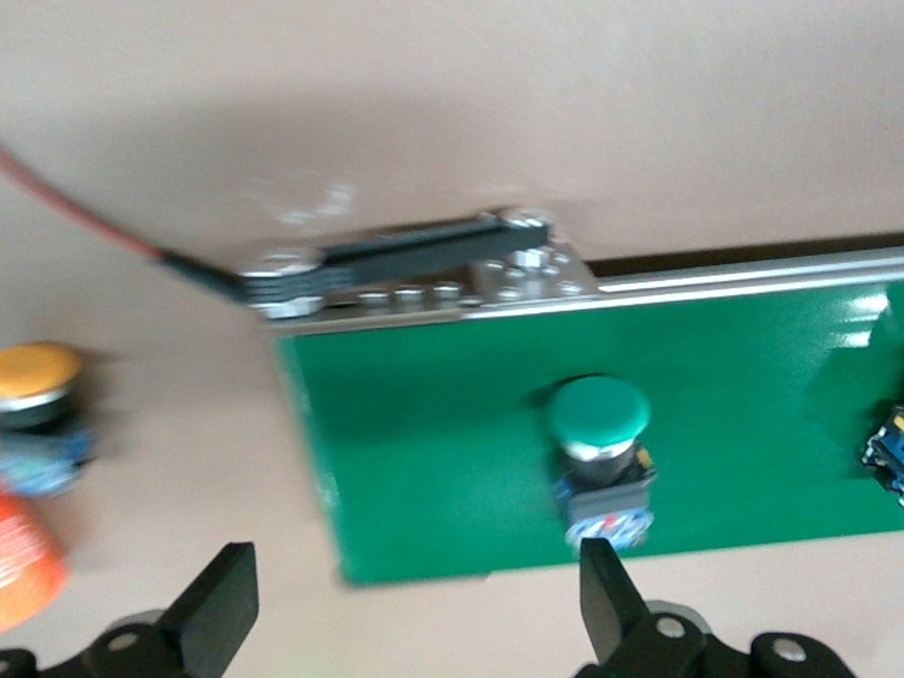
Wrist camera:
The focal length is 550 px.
Query: Swinging the camera right or left would put the yellow button near (33, 367) closer to the centre of view. Which is it?
Result: left
Query: If every pixel's y is replaced by the image height minus y, which side of the green-capped button near (595, 410) does the orange cylinder near (33, 568) land on, right or left?
Result: left
Query: For an observer opposite the camera and looking at it, does the orange cylinder near (33, 568) appear to the right of the green-capped button near (595, 410)?
Result: yes
Query: Suppose the yellow button near (33, 367) gets bumped leftward in the photo. Does that move it toward the centre?
Result: no
